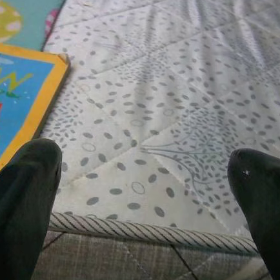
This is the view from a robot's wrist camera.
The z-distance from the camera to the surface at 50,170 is 3.3 inches.
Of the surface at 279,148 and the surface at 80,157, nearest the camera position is the surface at 80,157.
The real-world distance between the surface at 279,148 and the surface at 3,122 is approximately 9.3 inches.
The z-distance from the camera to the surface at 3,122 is 7.7 inches.
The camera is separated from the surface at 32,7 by 12.8 inches.
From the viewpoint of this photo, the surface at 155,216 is 7.1 inches away.
